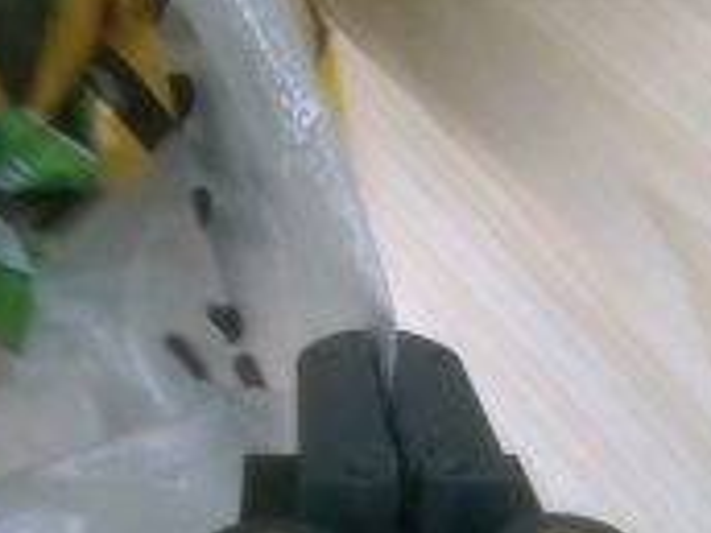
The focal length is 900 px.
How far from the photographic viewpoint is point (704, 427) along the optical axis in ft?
0.574

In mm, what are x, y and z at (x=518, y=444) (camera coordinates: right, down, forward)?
(31, 35, 174)

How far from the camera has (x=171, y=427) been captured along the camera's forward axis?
0.568 feet

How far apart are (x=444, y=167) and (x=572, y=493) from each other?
0.238 feet

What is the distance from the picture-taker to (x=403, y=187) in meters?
0.195

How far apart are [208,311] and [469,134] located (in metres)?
0.069

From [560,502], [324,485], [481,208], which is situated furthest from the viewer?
[481,208]

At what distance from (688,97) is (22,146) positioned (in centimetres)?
13.8

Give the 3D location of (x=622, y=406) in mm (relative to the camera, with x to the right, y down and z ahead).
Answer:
(51, 28, 177)

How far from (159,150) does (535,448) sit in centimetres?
9.5

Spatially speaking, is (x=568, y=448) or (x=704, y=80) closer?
(x=568, y=448)

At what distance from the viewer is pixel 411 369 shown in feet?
0.328

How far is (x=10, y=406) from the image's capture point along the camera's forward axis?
173mm

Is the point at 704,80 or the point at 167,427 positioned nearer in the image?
the point at 167,427

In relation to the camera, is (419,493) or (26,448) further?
(26,448)

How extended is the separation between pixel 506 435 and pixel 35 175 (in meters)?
0.103

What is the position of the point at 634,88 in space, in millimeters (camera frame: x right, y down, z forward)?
(60, -38, 203)

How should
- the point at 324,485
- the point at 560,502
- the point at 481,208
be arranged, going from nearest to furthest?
the point at 324,485, the point at 560,502, the point at 481,208

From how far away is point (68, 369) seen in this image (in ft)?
0.579

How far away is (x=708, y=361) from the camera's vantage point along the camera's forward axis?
0.590 feet

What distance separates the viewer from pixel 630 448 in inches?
6.83

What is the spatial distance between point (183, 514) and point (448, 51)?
11.6cm

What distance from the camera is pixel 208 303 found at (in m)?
0.179
